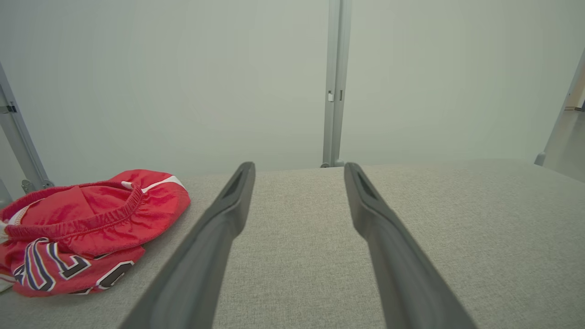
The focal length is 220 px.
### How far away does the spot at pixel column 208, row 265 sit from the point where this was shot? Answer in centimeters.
6.4

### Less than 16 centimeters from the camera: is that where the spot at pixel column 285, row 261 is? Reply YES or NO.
NO

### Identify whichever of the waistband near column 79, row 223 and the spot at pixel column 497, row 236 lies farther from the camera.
spot at pixel column 497, row 236

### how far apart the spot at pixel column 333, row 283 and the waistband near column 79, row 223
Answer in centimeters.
27.6

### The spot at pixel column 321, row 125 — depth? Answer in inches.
30.9

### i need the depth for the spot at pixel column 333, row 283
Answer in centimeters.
24.4

